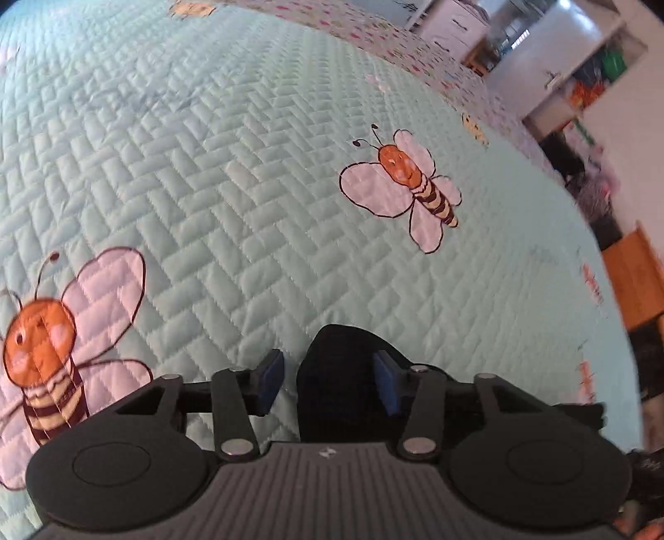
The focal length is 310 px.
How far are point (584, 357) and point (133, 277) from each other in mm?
526

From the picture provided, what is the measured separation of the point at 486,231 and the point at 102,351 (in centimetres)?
35.9

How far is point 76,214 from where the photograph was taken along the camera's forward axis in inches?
5.09

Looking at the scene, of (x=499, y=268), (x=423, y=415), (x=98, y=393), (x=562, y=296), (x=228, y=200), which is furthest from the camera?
(x=562, y=296)

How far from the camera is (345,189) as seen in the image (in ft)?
0.76

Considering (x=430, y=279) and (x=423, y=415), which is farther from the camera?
(x=430, y=279)

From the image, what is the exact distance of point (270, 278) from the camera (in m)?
0.17

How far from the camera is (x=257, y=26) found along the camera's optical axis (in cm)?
33.1

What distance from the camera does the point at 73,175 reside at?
0.14 meters

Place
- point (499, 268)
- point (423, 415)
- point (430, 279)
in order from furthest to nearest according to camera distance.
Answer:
point (499, 268) → point (430, 279) → point (423, 415)

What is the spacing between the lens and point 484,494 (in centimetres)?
3.9

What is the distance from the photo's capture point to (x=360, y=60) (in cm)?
41.0

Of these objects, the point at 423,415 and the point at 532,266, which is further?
the point at 532,266

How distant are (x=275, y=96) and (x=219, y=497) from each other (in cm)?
30.2

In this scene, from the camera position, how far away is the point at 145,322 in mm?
128

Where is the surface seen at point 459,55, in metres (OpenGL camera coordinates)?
(0.917, 1.571, -1.572)

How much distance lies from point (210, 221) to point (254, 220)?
0.03 meters

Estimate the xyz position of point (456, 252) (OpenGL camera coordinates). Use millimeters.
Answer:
(118, 26, -264)

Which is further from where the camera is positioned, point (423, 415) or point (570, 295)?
point (570, 295)

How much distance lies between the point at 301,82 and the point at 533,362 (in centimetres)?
38.0

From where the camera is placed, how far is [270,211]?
0.19m

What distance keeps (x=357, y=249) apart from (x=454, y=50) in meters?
2.22

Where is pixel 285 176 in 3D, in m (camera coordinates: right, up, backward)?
(-0.030, 0.074, -0.209)
